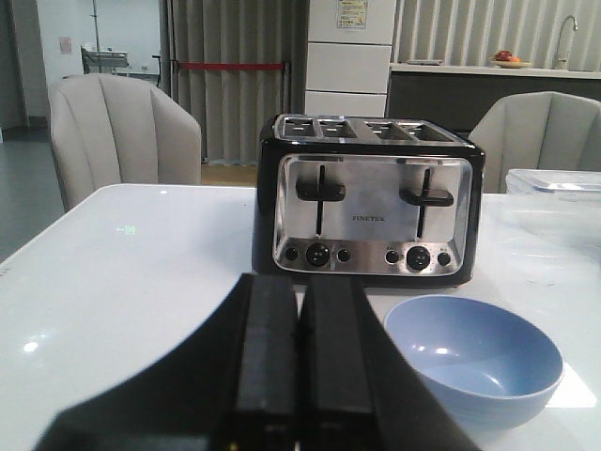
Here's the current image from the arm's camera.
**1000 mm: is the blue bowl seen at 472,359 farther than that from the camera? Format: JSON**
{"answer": false}

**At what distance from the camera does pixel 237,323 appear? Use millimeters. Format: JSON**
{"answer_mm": 93}

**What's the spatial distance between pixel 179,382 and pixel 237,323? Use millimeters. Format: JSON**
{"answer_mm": 22}

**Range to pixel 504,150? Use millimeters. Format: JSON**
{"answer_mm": 1697}

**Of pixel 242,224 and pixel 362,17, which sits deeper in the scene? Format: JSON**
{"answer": "pixel 362,17"}

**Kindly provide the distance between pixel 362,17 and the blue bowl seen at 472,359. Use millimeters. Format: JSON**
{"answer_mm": 3200}

